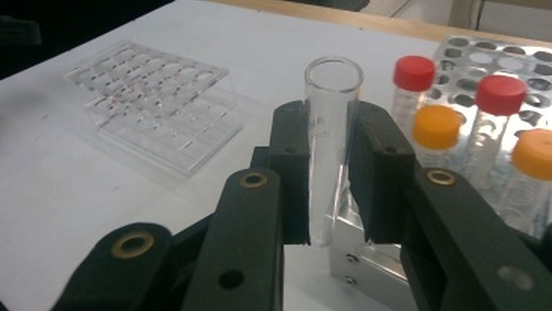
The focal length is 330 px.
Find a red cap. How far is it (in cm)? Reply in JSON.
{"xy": [414, 74], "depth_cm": 16.9}
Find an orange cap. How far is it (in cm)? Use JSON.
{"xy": [543, 156], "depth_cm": 12.8}
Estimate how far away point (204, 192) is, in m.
0.291
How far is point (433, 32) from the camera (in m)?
0.525
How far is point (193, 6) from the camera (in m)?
0.632
